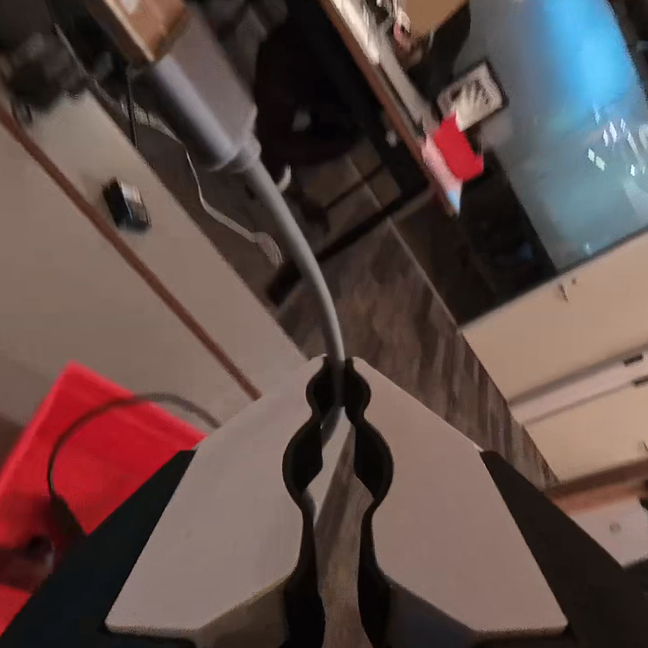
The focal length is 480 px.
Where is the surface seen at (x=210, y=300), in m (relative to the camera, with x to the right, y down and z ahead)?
(-0.165, -0.022, 0.723)

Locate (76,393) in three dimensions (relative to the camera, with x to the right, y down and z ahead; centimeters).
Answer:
(-20.4, 6.3, 39.9)

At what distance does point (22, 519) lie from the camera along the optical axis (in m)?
0.384

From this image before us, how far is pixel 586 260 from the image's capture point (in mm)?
3819

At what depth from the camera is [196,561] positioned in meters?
0.069

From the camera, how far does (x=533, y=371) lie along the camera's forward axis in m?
4.359

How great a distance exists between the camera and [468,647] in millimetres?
56

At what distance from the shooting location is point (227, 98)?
0.101 meters

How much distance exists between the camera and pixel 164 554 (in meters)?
0.071

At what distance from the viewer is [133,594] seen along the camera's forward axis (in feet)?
0.210

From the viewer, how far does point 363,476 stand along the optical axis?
10.3 centimetres
